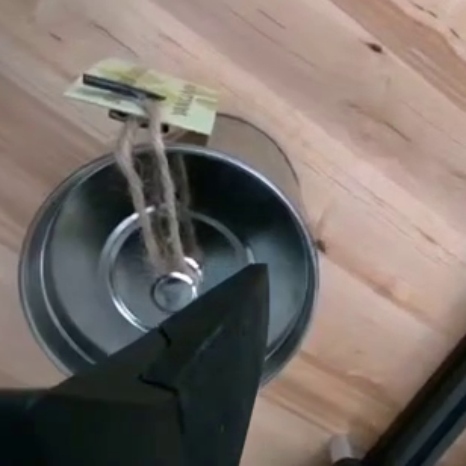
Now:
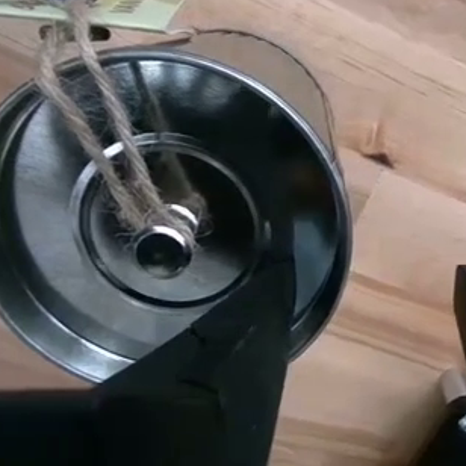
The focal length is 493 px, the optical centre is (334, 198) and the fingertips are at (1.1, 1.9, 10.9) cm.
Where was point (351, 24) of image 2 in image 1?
[316, 136]
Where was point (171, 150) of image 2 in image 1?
[188, 215]
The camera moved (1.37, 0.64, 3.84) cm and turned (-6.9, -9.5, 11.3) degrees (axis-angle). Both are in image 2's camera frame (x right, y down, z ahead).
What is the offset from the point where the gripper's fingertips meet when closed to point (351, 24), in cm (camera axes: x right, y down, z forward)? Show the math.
Same point in image 1: (316, 136)
Lens distortion: small
Without the rotation = (316, 136) rotated by (6.9, 9.5, -11.3) degrees = (380, 71)
Disparity in y = 71 - 24 = 47 px
Pixels from centre = 71 - 198 = -127 px
Depth = (focal length × move down - pixels from centre × move ahead) / disparity = (493 × 0.64 - (-127) × 3.84) / 47 = (315.52 - (-487.68)) / 47 = 803.2 / 47 = 17.1 cm
Right of the camera = (x - centre x) × depth / focal length = (351 - 334) × 17.1 / 493 = 0.6 cm
Down from the camera = (y - centre y) × depth / focal length = (24 - 198) × 17.1 / 493 = -6.0 cm
From the fingertips = (right, down, depth) - fingertips = (0.6, -6.0, 17.1) - (1.1, 1.9, 10.9) = (-0.5, -7.9, 6.2) cm
Would the fingertips close on that exact spot? no
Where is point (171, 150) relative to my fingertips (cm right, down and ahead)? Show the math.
Same point in image 1: (188, 215)
Lens distortion: small
Without the rotation = (188, 215) rotated by (6.9, 9.5, -11.3) degrees = (273, 176)
Disparity in x = 273 - 171 = 102 px
Pixels from centre = 273 - 334 = -61 px
Depth = (focal length × move right - pixels from centre × move ahead) / disparity = (493 × 1.37 - (-61) × 3.84) / 102 = (675.41 - (-234.24)) / 102 = 909.65 / 102 = 8.9 cm
Right of the camera = (x - centre x) × depth / focal length = (171 - 334) × 8.9 / 493 = -2.9 cm
Down from the camera = (y - centre y) × depth / focal length = (150 - 198) × 8.9 / 493 = -0.9 cm
From the fingertips = (right, down, depth) - fingertips = (-2.9, -0.9, 8.9) - (1.1, 1.9, 10.9) = (-4.0, -2.8, -2.0) cm
Would the fingertips close on that exact spot? no
